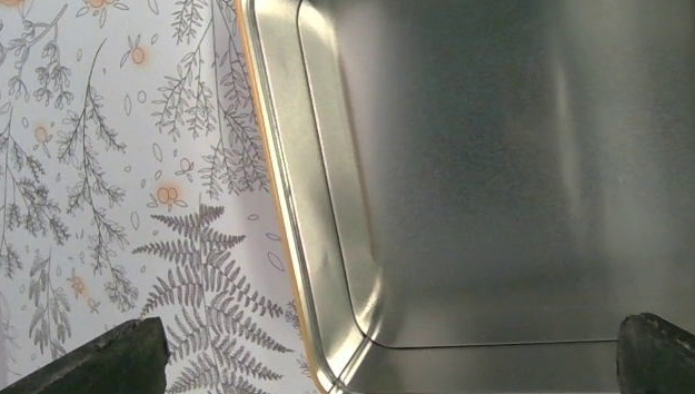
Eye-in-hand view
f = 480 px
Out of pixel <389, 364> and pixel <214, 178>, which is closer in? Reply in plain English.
Out of pixel <389, 364> and pixel <214, 178>, closest to the camera is pixel <389, 364>.
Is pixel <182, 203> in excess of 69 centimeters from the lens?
nope
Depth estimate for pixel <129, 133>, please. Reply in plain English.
Seen from the camera, pixel <129, 133> lies at a depth of 27.9 centimeters.
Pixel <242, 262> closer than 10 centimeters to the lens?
nope
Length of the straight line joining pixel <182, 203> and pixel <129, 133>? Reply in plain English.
Pixel <129, 133> lies at a distance from pixel <182, 203> of about 5.1 centimeters.
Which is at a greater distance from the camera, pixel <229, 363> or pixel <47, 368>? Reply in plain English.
In terms of distance to the camera, between pixel <229, 363> and pixel <47, 368> the larger belongs to pixel <229, 363>.
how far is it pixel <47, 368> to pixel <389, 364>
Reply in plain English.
The actual distance between pixel <47, 368> and pixel <389, 364> is close to 17.4 centimeters.
